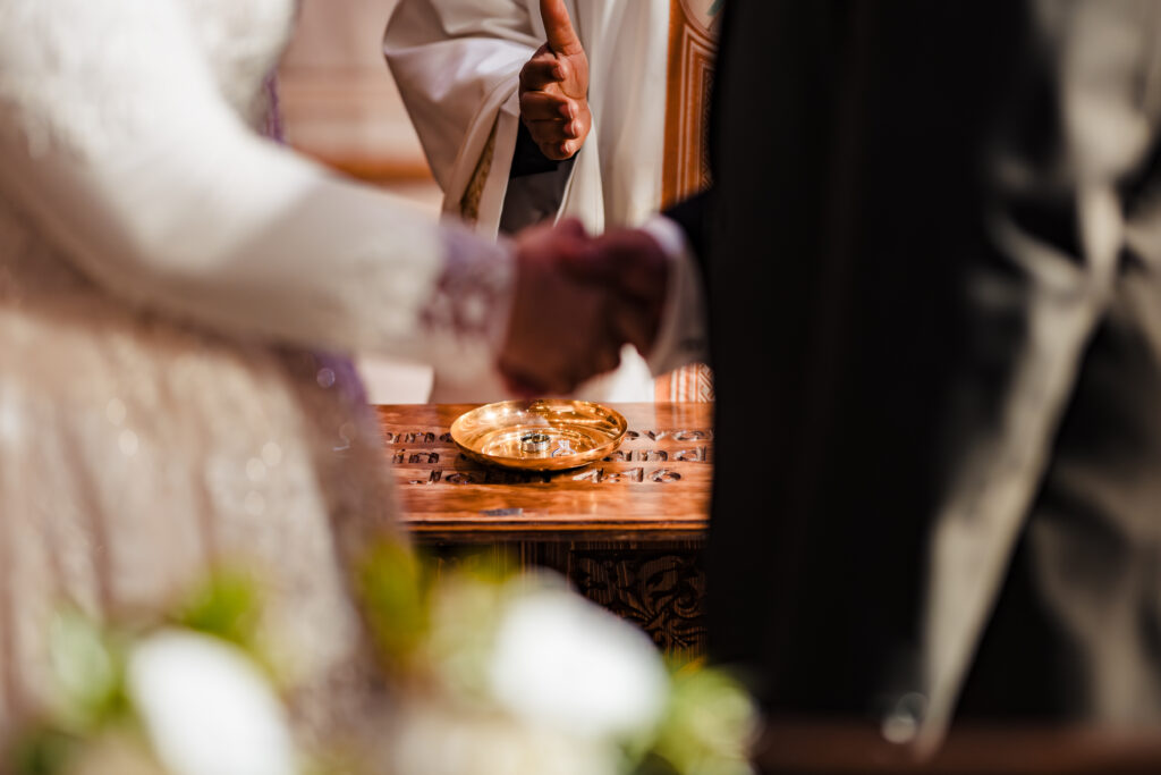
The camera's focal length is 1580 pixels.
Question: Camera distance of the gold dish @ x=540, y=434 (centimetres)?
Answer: 137.5 centimeters

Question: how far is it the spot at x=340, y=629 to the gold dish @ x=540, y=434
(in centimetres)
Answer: 52.6 centimeters

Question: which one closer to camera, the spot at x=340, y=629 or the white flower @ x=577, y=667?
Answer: the white flower @ x=577, y=667

